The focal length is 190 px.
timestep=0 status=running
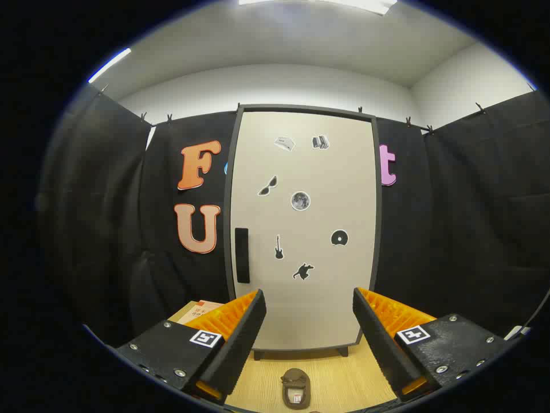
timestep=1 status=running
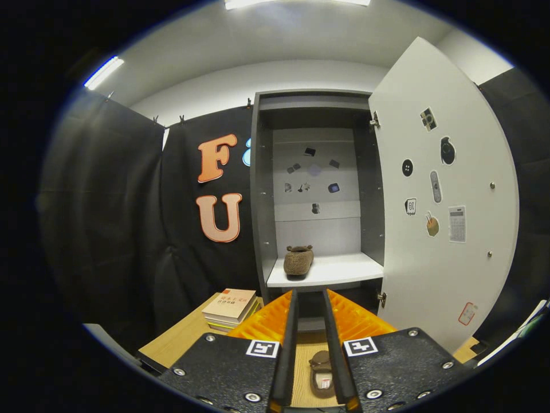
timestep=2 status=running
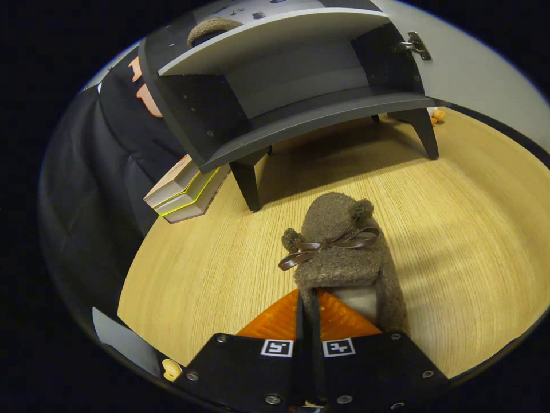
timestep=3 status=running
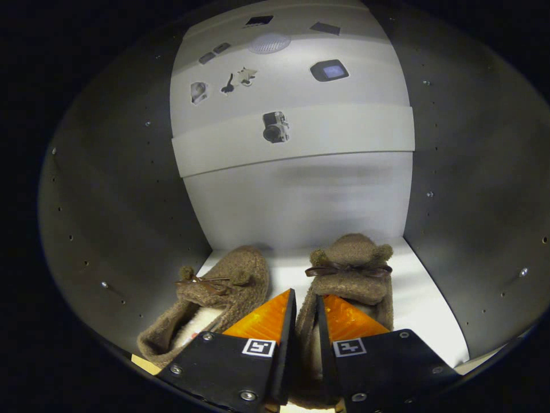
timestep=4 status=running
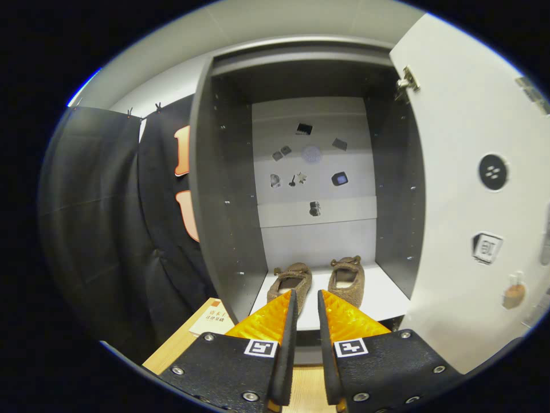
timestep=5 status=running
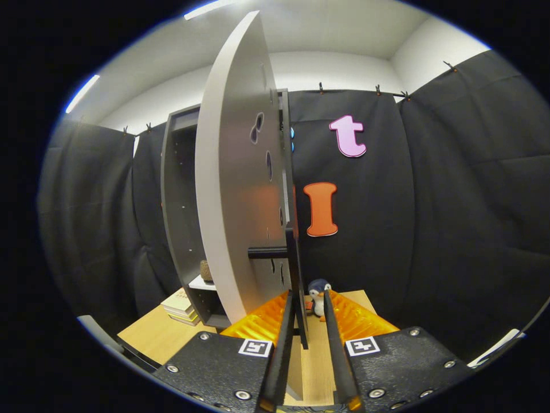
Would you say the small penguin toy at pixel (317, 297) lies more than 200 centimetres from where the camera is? no
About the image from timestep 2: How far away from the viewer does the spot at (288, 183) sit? Approximately 36.3 centimetres.
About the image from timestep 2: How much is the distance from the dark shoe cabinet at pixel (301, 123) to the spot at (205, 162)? It comes to 14.3 centimetres.
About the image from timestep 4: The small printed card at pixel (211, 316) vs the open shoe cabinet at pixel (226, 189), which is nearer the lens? I'd say the open shoe cabinet.
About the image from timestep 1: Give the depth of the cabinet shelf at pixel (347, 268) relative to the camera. Close to 51.3 centimetres.
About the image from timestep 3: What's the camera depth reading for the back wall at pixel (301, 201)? 26.1 centimetres.
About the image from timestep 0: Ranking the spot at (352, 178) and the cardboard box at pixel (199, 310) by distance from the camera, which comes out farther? The cardboard box at pixel (199, 310) lies farther out.
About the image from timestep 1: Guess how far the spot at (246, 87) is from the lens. The spot at (246, 87) sits about 117.9 centimetres away.
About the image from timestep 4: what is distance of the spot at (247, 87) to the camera Roughly 37.6 centimetres from the viewpoint.
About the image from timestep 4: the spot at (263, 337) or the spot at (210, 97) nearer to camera It looks like the spot at (263, 337) is nearer.
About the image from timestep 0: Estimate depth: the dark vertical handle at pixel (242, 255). 40.0 centimetres.
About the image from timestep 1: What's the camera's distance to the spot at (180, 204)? It's about 110.3 centimetres away.
